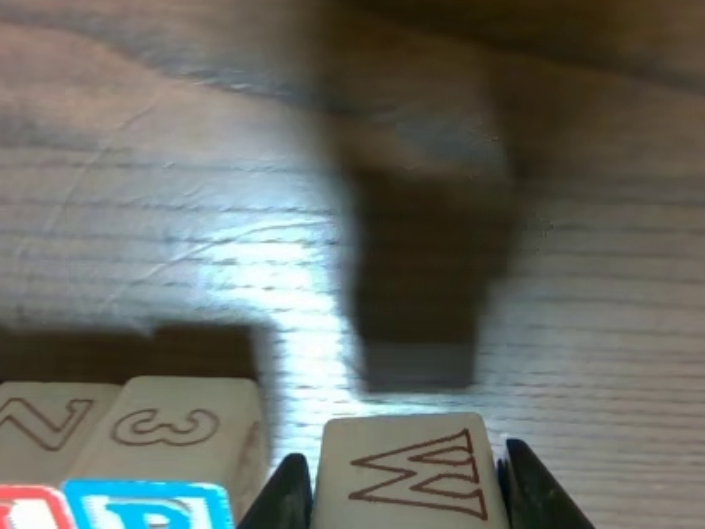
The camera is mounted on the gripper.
Turning the picture 90 degrees anticlockwise into portrait, which half would hold the red block at column 0, row 528, the bottom or top?
=> Bottom
In an image editor, if I drag the red block at column 0, row 528 horizontally until it overlaps the gripper, which direction, left or right, do I drag?
=> Right
